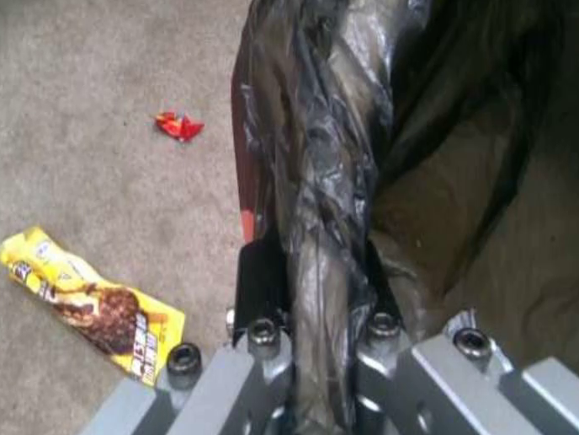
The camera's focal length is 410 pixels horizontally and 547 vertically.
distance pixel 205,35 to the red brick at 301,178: not in this picture
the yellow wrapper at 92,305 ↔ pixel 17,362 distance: 7.8 cm
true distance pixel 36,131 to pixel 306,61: 53.7 cm
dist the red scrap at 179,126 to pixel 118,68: 13.5 cm
